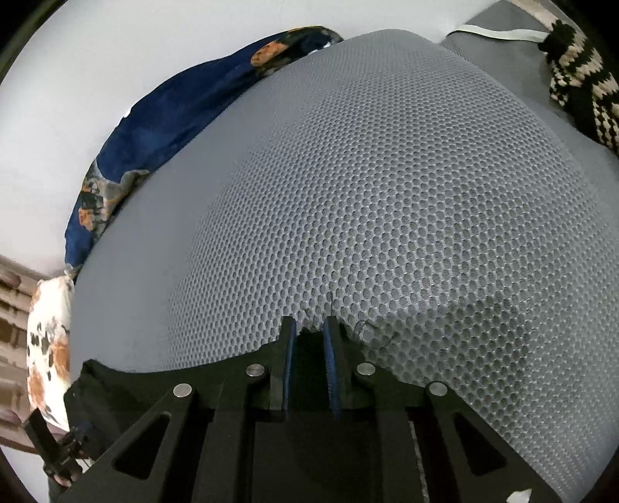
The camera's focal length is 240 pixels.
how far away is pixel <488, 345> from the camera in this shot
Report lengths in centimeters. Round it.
about 9 cm
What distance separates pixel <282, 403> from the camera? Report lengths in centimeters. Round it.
about 7 cm
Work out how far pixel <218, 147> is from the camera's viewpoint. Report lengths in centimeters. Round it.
about 25 cm
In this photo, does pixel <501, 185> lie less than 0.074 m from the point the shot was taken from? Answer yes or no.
no
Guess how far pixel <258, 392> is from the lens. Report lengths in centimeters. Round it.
about 7 cm
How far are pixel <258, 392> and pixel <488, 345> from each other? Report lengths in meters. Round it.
about 0.10 m
